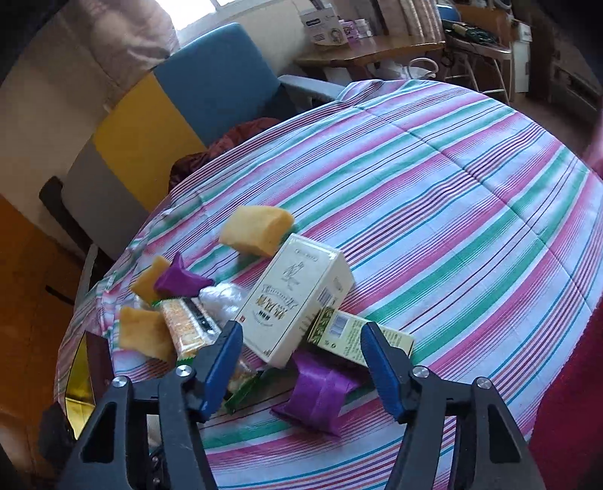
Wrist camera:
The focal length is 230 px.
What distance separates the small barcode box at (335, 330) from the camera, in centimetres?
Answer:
15.6
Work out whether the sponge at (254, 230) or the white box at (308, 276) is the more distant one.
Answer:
sponge
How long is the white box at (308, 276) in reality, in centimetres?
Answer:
9.3
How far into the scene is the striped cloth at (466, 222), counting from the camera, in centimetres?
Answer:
18.3
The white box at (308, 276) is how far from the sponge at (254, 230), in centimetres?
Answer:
10.2
